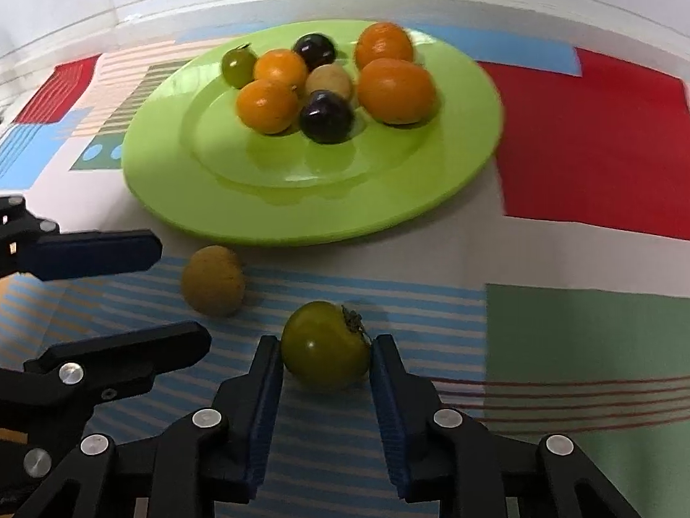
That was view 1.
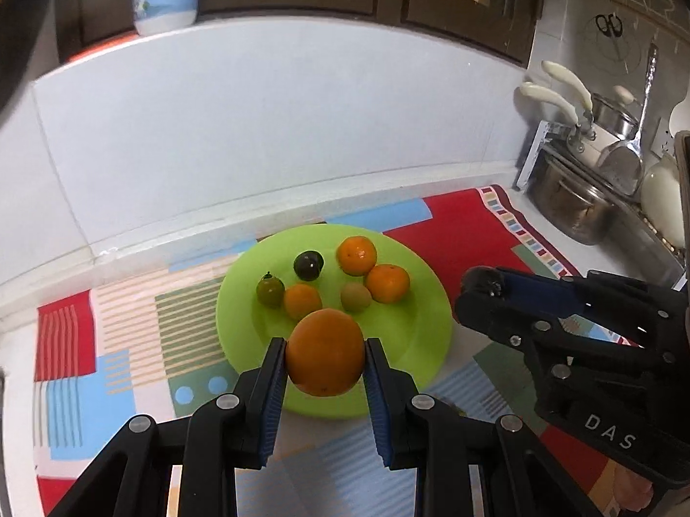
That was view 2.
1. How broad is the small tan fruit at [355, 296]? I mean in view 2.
27mm
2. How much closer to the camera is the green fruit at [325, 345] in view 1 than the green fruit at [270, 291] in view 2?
155mm
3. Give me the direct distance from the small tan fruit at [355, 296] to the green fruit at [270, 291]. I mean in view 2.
77mm
